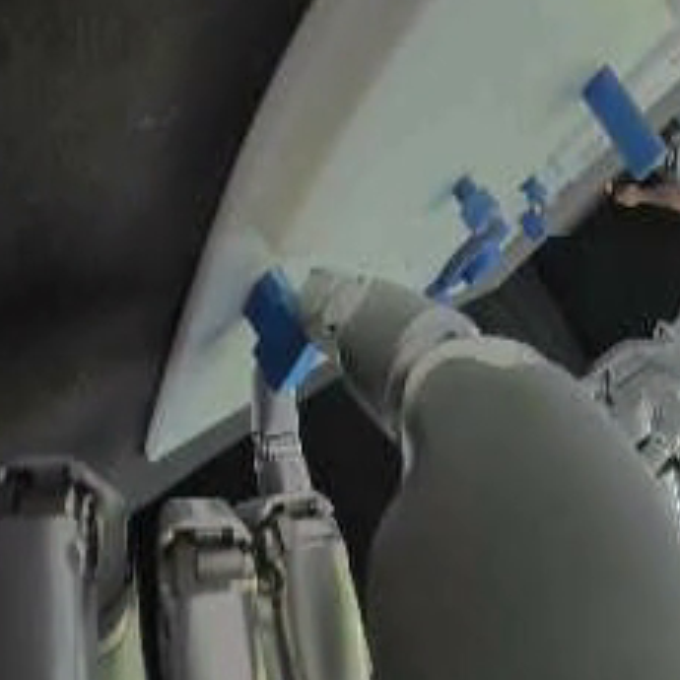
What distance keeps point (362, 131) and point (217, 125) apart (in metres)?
0.029

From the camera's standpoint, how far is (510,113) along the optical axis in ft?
0.385

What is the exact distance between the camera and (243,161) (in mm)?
87

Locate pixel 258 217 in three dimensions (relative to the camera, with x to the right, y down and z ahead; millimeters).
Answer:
(-18, -22, 89)

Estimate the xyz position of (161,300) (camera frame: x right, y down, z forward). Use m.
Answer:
(-0.048, -0.010, 0.104)

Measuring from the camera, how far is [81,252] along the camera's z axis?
0.073 meters

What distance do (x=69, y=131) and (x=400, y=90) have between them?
0.191 feet

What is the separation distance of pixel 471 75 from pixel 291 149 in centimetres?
4.3

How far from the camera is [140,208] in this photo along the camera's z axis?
3.07 inches

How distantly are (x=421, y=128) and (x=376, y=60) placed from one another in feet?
0.090

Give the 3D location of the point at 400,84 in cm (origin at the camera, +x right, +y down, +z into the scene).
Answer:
(1.1, -4.0, 7.3)

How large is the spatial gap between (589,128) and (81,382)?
281 millimetres

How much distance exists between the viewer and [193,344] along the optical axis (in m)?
0.122

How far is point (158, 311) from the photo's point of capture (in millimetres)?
107

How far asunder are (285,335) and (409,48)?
7.3cm

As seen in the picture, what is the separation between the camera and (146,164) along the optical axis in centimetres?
7.2

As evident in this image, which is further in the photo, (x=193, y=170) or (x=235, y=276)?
(x=235, y=276)

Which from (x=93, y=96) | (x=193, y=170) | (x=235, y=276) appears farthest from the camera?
(x=235, y=276)

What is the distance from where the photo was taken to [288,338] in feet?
0.392

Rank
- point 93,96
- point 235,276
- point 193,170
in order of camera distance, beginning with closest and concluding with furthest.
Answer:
1. point 93,96
2. point 193,170
3. point 235,276

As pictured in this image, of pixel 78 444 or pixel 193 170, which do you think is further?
pixel 78 444

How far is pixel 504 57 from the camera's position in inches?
3.39
